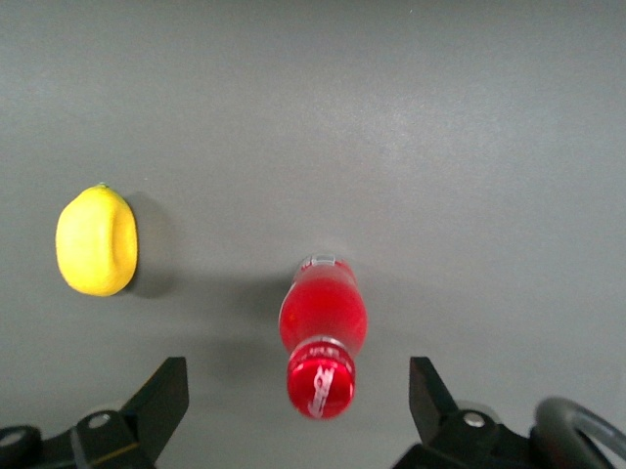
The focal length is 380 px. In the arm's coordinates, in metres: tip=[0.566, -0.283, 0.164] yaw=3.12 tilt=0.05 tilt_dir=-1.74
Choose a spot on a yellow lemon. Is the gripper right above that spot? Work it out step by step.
Yellow lemon: at (97, 242)
Where the gripper would land: (293, 364)
Error right in the picture ≈ -0.148 m
Error up in the picture ≈ 0.041 m
Picture right, in the arm's axes = (cos(yaw), sin(yaw)) = (cos(3.12), sin(3.12)) = (-1.000, 0.022)
Picture up, in the arm's axes = (-sin(yaw), cos(yaw)) = (-0.022, -1.000)
Move = error right × picture right + error up × picture up = -0.148 × (-1.000, 0.022) + 0.041 × (-0.022, -1.000) = (0.147, -0.044) m
Target = tip + move = (0.566, -0.283) + (0.147, -0.044) = (0.713, -0.327) m
Distance to move = √(0.147² + (-0.044)²) = 0.153 m
Lined up (within 0.02 m)? 0.153 ≥ 0.02, so no
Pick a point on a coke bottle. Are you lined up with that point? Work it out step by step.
Coke bottle: at (322, 321)
Where the gripper would land: (293, 364)
Error right in the picture ≈ 0.012 m
Error up in the picture ≈ 0.012 m
Picture right, in the arm's axes = (cos(yaw), sin(yaw)) = (cos(3.12), sin(3.12)) = (-1.000, 0.022)
Picture up, in the arm's axes = (-sin(yaw), cos(yaw)) = (-0.022, -1.000)
Move = error right × picture right + error up × picture up = 0.012 × (-1.000, 0.022) + 0.012 × (-0.022, -1.000) = (-0.012, -0.012) m
Target = tip + move = (0.566, -0.283) + (-0.012, -0.012) = (0.554, -0.295) m
Distance to move = √((-0.012)² + (-0.012)²) = 0.017 m
Lined up (within 0.02 m)? 0.017 < 0.02, so yes
